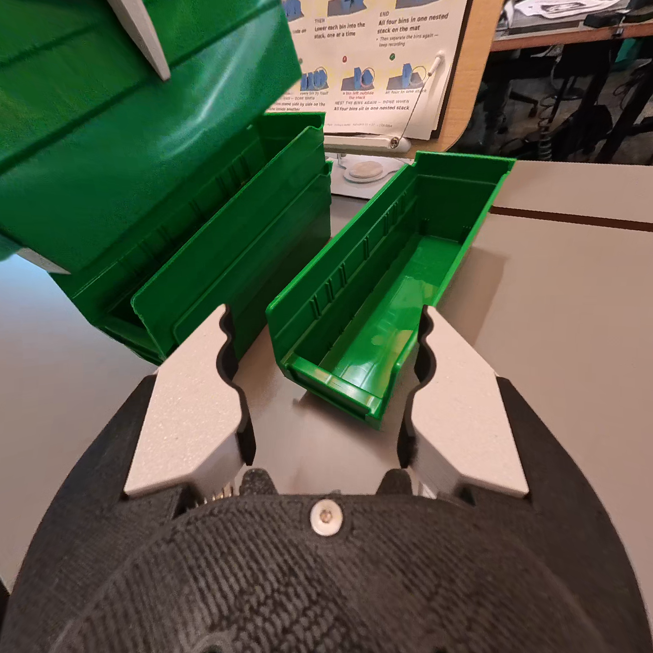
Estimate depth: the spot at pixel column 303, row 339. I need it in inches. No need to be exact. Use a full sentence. Looking through the camera, the spot at pixel column 303, row 339 is about 10 inches away.
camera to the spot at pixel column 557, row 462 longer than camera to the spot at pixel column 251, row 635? Yes
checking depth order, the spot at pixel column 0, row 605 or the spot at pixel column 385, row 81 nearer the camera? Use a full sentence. Comparing how far the spot at pixel column 0, row 605 and the spot at pixel column 385, row 81 are from the camera, the nearer is the spot at pixel column 0, row 605.
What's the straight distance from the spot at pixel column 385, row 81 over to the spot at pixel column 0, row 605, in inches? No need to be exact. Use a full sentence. The direct distance between the spot at pixel column 385, row 81 and the spot at pixel column 0, row 605 works out to 24 inches.
